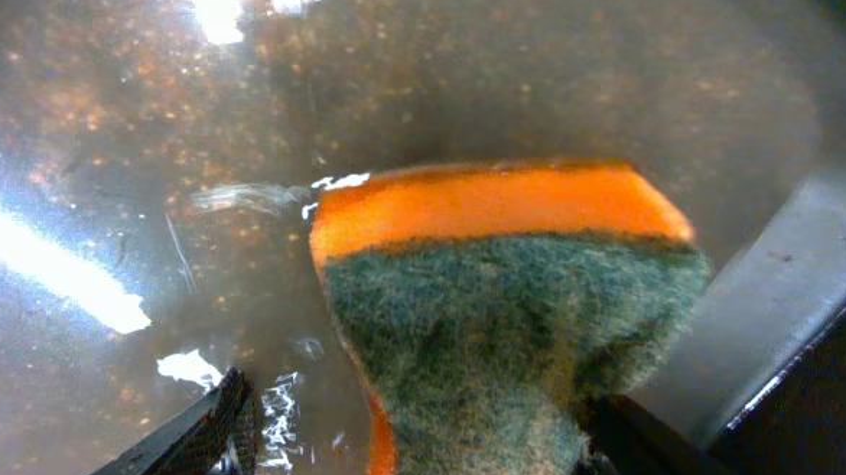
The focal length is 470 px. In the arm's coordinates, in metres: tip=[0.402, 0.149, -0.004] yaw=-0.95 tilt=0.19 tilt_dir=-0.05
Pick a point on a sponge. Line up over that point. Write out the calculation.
Sponge: at (513, 275)
Spot straight below the gripper: (412, 399)
Offset right in the image ≈ 0.012 m
Offset up in the image ≈ 0.034 m
Image right, in the arm's axes = (cos(yaw), sin(yaw)) = (cos(-0.95), sin(-0.95)) = (0.582, -0.813)
Image up, in the arm's axes = (-sin(yaw), cos(yaw)) = (0.813, 0.582)
Move = offset right * image right + offset up * image up = 0.012 * (0.582, -0.813) + 0.034 * (0.813, 0.582) = (0.035, 0.010) m
Target = tip + move = (0.402, 0.149) + (0.035, 0.010) = (0.437, 0.159) m
Distance to move = sqrt(0.035^2 + 0.010^2) = 0.036 m
Lined up to begin with (within 0.02 m)? 0.036 >= 0.02, so no
